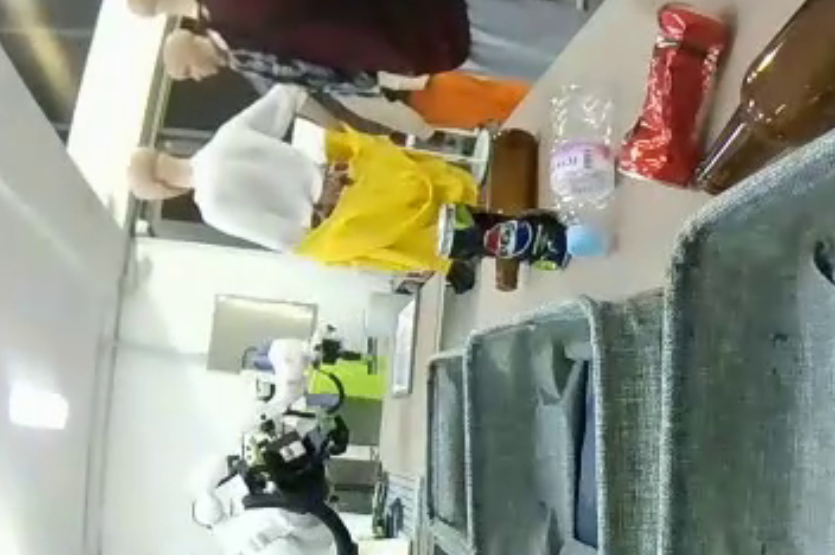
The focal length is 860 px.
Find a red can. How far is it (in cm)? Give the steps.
Position in the image: (677, 88)
Edge pixels: (645, 87), (709, 104)
Size in pixels = √((709 − 645)² + (104 − 87)²) = 66 px
Physical size ≈ 4.6 cm
Depth = focal length × physical size / size in pixels = 860 × 4.6 / 66 = 59.9 cm
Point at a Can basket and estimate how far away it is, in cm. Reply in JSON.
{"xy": [738, 404], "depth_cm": 42.5}
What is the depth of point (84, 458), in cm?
454.7
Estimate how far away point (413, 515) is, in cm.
242.4
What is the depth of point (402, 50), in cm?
229.3
